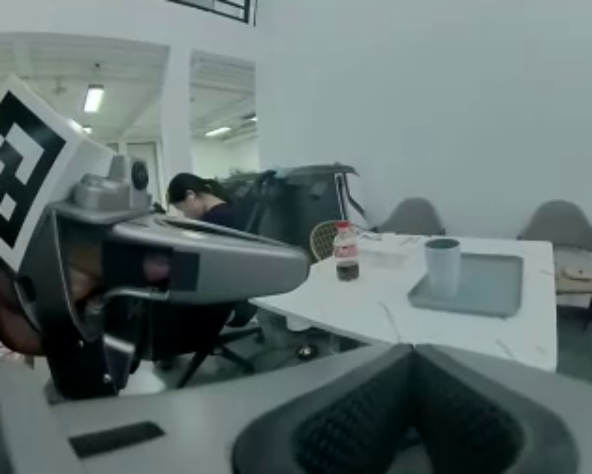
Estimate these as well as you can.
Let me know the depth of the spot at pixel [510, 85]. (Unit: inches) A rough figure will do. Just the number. 47
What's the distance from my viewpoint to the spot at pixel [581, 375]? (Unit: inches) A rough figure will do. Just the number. 33
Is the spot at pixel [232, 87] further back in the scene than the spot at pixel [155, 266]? yes
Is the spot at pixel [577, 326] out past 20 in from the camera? yes
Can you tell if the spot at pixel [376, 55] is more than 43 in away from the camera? yes
